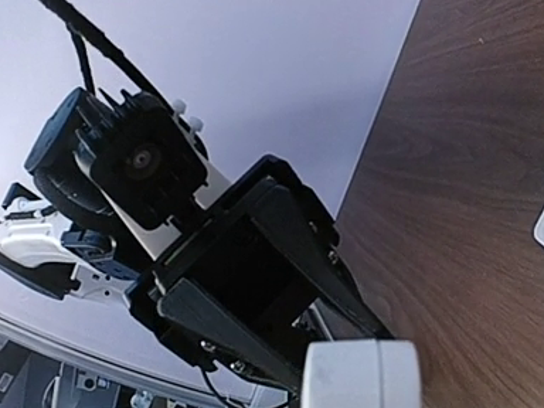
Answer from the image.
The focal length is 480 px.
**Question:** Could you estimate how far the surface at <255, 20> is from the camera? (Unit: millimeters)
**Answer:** About 780mm.

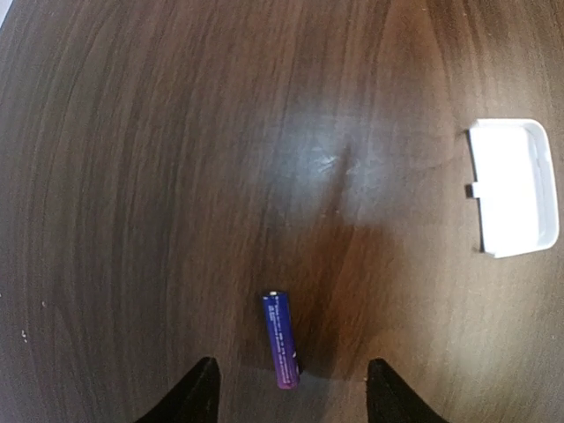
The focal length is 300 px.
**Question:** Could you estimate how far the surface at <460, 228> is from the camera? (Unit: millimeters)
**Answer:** About 110mm.

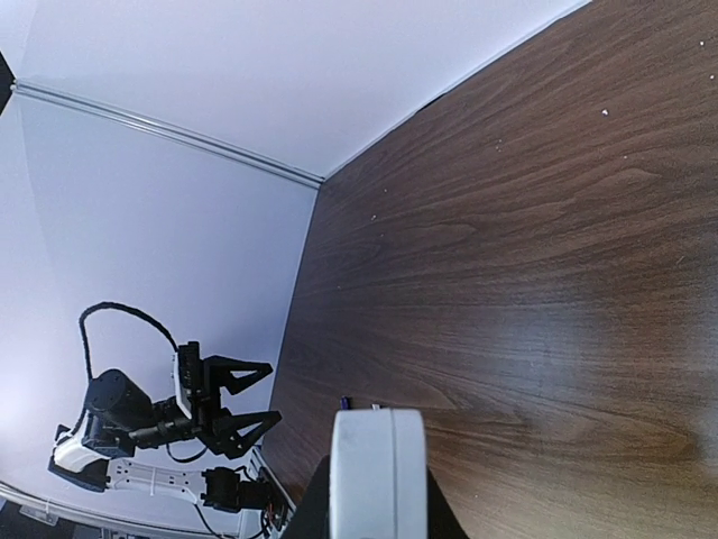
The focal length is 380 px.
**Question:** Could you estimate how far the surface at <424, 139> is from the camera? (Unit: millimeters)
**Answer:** About 553mm.

